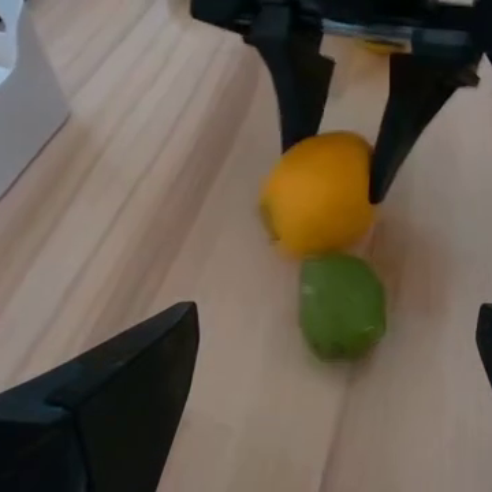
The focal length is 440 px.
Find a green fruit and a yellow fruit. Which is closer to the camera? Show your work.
Green fruit: pixel (343, 316), depth ≈ 19.8 cm
Yellow fruit: pixel (319, 211), depth ≈ 21.9 cm
Comparison: 19.8 < 21.9
Closer: green fruit
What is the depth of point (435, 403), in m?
0.212
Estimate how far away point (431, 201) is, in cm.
27.9
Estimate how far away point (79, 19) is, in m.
0.411
